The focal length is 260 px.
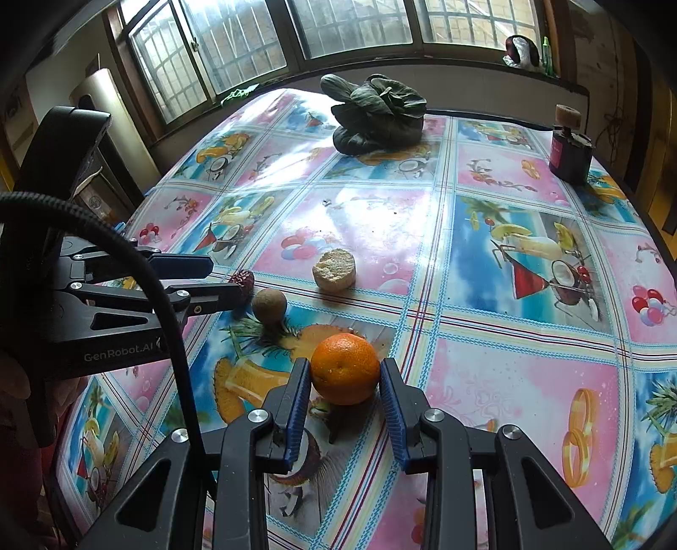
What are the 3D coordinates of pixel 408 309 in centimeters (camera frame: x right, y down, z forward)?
(4.0, 0.5, 15.1)

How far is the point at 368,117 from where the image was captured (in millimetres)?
277

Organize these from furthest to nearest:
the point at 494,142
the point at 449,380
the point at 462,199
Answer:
the point at 494,142
the point at 462,199
the point at 449,380

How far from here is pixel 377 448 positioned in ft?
0.359

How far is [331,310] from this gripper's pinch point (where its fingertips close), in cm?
4.7

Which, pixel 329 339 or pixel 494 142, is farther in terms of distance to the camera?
pixel 494 142

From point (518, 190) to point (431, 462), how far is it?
259 mm

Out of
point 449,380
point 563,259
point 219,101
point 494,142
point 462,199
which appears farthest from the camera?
point 219,101

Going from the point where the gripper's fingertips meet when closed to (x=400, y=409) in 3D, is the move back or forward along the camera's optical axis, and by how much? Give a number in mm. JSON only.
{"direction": "back", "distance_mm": 49}

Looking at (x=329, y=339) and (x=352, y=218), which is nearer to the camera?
(x=329, y=339)

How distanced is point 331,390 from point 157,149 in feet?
7.461

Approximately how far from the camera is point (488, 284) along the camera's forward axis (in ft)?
0.483

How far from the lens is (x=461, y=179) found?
22.4 centimetres

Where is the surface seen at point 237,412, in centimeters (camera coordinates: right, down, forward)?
(-6.1, 6.6, 13.5)

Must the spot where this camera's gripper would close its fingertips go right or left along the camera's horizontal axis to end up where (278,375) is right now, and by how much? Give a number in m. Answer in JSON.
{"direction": "left", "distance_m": 0.038}

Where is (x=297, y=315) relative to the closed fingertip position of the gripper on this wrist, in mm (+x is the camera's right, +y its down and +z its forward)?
(-29, -27, 38)

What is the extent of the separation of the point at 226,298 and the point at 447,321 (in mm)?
136

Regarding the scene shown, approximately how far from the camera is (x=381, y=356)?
139mm

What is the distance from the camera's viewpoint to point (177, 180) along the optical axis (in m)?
0.343

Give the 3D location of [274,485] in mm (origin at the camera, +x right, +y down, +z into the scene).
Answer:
(-34, 95, 106)

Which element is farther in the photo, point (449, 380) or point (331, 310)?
point (331, 310)

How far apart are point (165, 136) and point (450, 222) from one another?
2116mm

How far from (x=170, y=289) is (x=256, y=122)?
1.356 ft

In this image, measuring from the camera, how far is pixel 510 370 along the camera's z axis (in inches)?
4.46

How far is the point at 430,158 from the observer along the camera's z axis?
262mm

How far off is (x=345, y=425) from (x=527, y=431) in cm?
9.4

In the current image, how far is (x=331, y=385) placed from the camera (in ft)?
0.363
